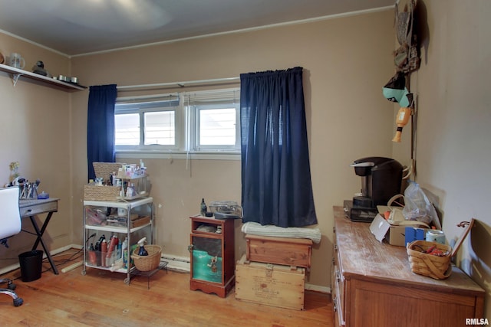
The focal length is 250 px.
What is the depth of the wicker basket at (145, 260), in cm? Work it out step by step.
Opposite edges: (131, 257), (161, 257)
Real size ≈ 29.1 cm
Size in the image = 161 - 131 = 30 px
Distance = focal length × real size / size in the image = 250 × 29.1 / 30 = 242.5 cm
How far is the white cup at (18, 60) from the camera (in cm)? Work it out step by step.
Opposite edges: (17, 53), (17, 68)
Real size ≈ 15.6 cm
Size in the image = 68 - 53 = 15 px
Distance = focal length × real size / size in the image = 250 × 15.6 / 15 = 260.0 cm
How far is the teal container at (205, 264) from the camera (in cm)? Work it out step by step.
Opposite edges: (206, 251), (206, 281)
Real size ≈ 27.9 cm
Size in the image = 281 - 251 = 30 px
Distance = focal length × real size / size in the image = 250 × 27.9 / 30 = 232.5 cm
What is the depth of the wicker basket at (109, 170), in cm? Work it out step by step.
Opposite edges: (92, 163), (123, 164)
Real size ≈ 33.5 cm
Size in the image = √((123 - 92)² + (164 - 163)²) = 31 px
Distance = focal length × real size / size in the image = 250 × 33.5 / 31 = 270.2 cm
